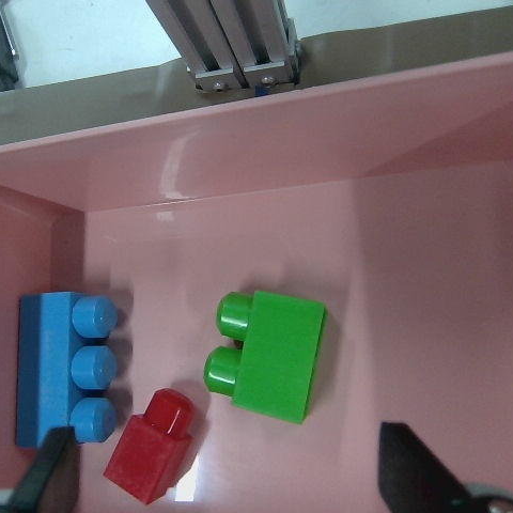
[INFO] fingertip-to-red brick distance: 13 cm
